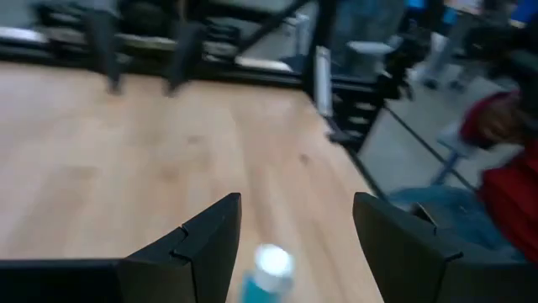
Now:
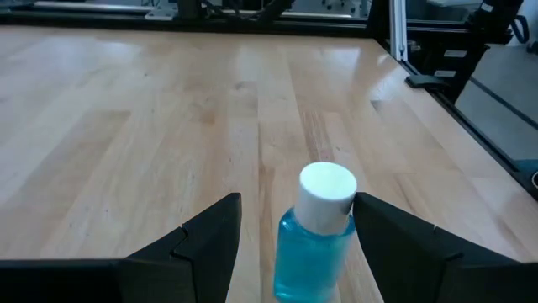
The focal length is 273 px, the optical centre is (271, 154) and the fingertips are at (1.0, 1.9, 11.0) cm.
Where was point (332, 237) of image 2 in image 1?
[276, 295]
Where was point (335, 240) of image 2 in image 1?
[279, 296]
